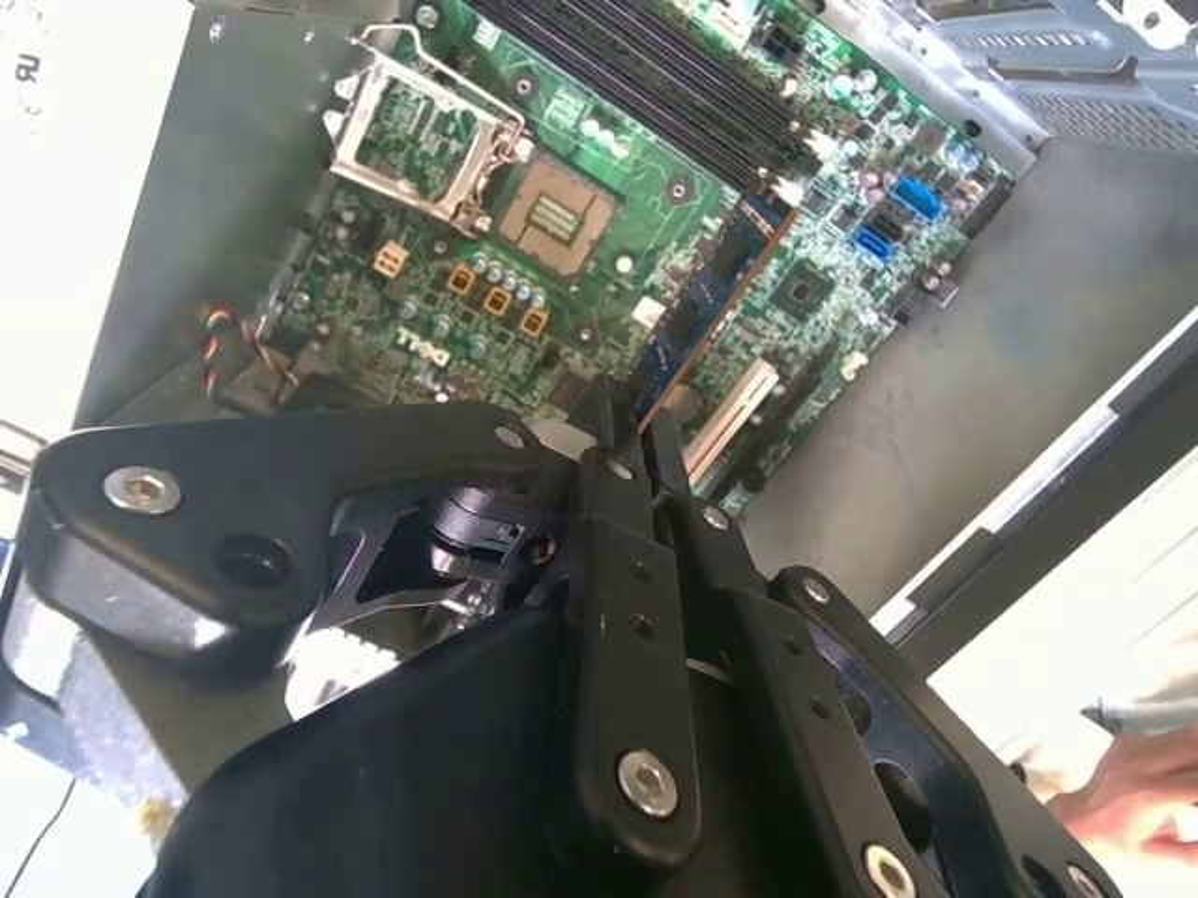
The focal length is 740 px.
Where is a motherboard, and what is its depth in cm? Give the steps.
Location: (543, 159)
Edges: (328, 125), (933, 307)
Size in the image = √((933 - 328)² + (307 - 125)²) = 632 px
Actual size ≈ 26.4 cm
Distance from the camera = focal length × actual size / size in the image = 740 × 26.4 / 632 = 30.9 cm
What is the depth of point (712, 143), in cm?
30.0
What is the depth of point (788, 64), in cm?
28.8
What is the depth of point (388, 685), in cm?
7.0
